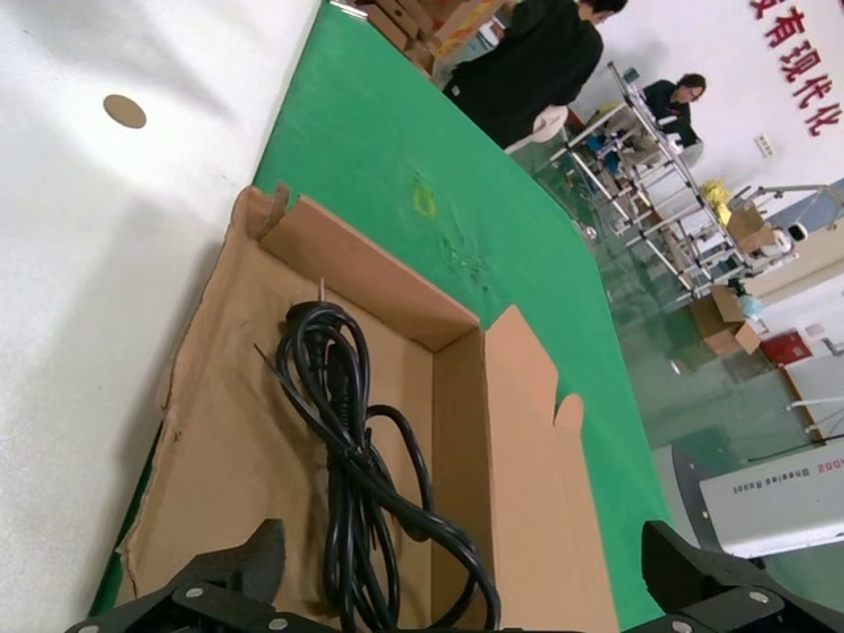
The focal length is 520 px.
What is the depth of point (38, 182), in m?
0.273
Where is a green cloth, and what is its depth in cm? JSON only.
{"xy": [367, 139], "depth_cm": 53.9}
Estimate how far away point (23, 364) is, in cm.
22.8
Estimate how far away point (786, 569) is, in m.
3.291
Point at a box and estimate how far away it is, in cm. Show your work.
Pixel: (722, 326)
Edges: (707, 296), (738, 350)
Span in pixels = √((738 - 707)² + (350 - 296)²) = 62 px
Physical span ≈ 57.9 cm
Depth = focal length × physical span / span in pixels = 520 × 57.9 / 62 = 485.6 cm
